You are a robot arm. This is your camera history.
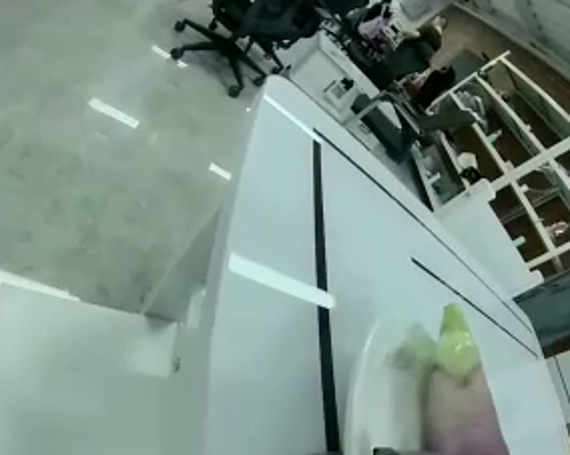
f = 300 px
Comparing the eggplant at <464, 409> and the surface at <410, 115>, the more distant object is the surface at <410, 115>.
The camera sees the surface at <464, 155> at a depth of 3.1m.
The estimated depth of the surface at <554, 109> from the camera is 2.5m.
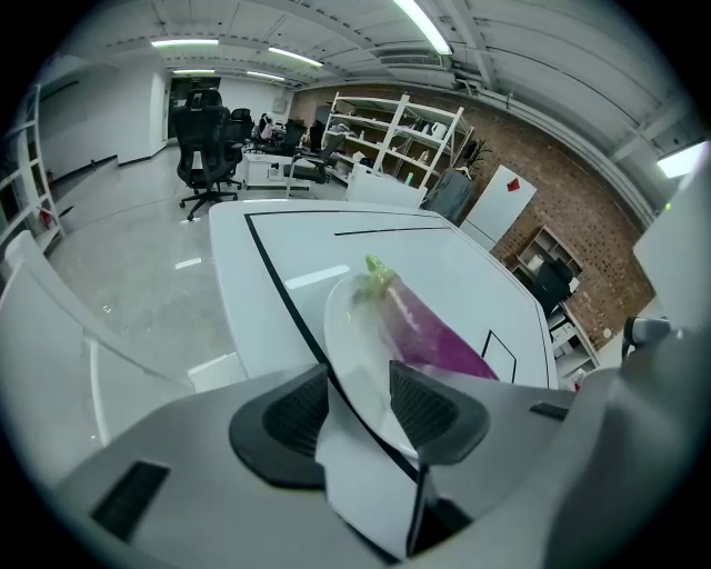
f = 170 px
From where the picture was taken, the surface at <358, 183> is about 0.4m away.
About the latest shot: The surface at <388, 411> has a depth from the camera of 0.1m.
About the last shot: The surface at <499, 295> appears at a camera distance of 0.3m.
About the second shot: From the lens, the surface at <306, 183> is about 2.5m away.
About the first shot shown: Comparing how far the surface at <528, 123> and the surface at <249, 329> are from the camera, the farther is the surface at <528, 123>.
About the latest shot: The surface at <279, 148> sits 2.6m from the camera.
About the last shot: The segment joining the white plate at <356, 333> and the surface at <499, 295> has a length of 0.4m.
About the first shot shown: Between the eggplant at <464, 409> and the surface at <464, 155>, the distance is 3.7m.
